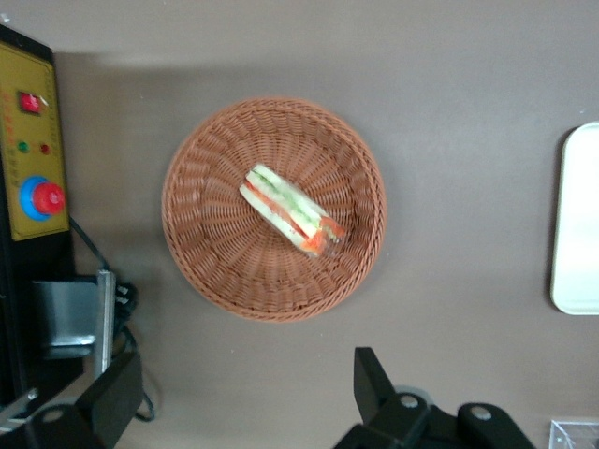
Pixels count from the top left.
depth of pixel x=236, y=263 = 20.8 in
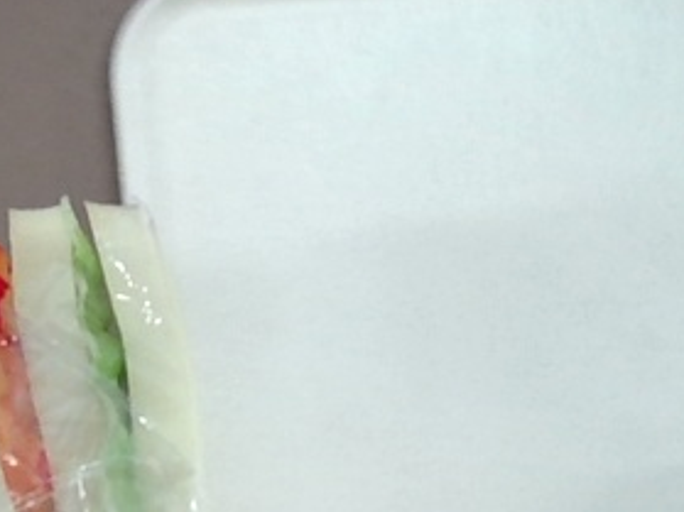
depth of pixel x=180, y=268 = 13.3 in
